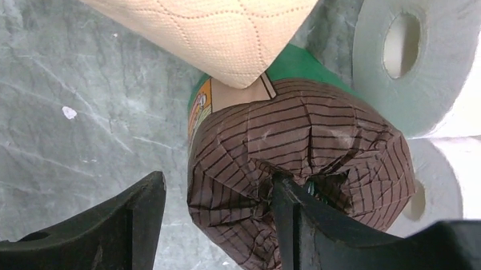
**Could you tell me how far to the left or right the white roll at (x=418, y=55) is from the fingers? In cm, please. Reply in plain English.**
10.6cm right.

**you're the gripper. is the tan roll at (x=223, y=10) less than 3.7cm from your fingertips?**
no

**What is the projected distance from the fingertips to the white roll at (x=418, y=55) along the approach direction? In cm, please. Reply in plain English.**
6.4cm along the approach axis.

